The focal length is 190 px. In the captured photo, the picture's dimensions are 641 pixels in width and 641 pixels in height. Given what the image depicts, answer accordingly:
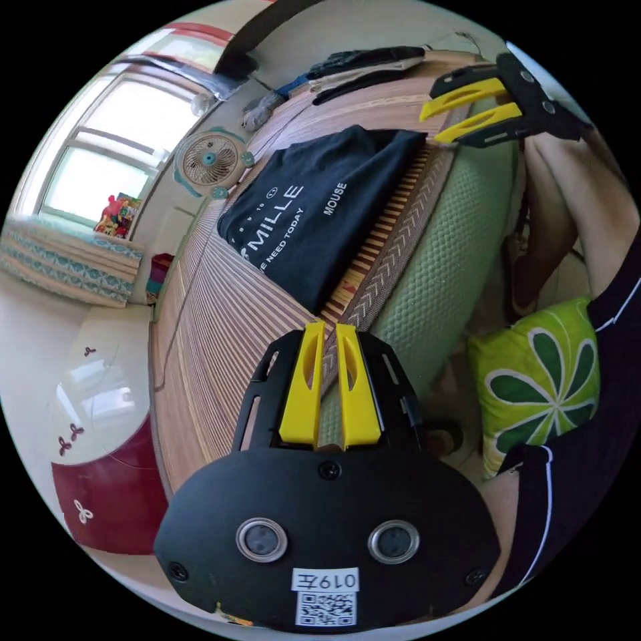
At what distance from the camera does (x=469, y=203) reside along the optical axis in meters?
0.187

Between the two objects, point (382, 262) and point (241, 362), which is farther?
point (241, 362)

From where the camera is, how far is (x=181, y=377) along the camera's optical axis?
24.71 inches

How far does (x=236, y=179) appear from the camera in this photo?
0.703m

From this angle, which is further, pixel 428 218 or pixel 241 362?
pixel 241 362

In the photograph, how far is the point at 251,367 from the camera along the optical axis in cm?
32.8

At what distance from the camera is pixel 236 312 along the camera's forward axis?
15.52 inches

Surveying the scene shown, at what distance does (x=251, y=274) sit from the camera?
39.0 cm

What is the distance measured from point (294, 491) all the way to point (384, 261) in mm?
244

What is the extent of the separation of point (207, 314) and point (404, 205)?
1.877 ft

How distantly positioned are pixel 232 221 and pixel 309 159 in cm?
25.4

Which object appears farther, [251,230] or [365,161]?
[251,230]

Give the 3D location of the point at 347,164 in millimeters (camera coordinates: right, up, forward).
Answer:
(41, 291, 266)

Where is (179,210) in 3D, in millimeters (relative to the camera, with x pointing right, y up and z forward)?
(-1562, 1229, 1418)

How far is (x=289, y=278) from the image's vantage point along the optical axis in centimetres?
29.5

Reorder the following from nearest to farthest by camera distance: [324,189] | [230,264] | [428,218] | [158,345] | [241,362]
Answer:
[428,218], [324,189], [241,362], [230,264], [158,345]

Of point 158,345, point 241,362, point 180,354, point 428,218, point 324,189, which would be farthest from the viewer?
point 158,345

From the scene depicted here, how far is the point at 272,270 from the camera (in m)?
0.319

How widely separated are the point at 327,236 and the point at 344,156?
7.59 inches

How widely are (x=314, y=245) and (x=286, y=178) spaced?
273 millimetres

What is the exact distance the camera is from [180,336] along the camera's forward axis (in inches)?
28.59

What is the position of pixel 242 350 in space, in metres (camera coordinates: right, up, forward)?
(-0.168, -0.051, 0.357)

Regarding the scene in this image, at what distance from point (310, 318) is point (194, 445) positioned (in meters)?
0.626
